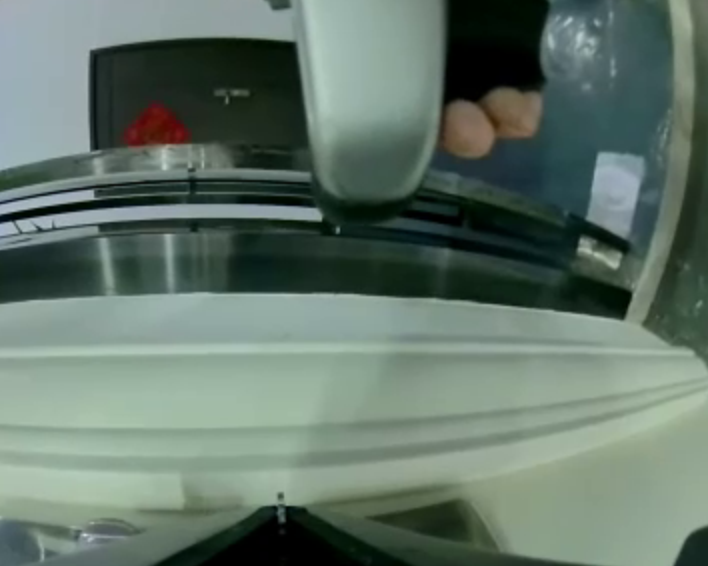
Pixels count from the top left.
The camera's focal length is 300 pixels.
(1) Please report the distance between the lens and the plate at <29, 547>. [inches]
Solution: 2.1 in
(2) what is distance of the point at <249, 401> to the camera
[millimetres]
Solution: 169 mm
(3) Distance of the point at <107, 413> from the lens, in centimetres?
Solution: 12.9 cm
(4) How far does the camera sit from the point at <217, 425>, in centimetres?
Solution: 14.8 cm
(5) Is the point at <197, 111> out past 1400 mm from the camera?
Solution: Yes
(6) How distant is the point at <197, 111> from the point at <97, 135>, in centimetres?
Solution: 99.0 cm
